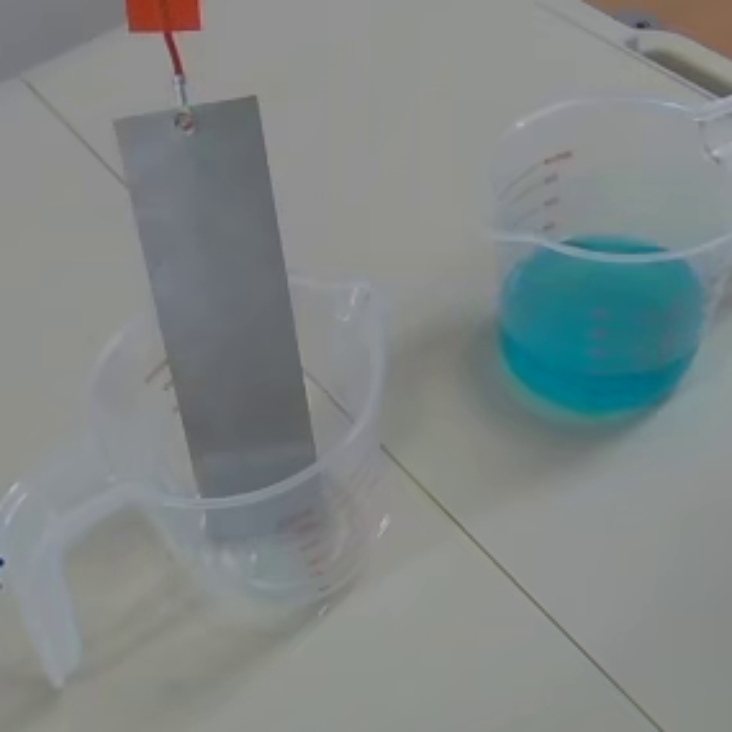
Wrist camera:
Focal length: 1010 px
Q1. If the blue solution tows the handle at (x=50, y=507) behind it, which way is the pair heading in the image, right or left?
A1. right

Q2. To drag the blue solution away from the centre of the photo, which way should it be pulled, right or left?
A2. right

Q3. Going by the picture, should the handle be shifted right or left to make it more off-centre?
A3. left

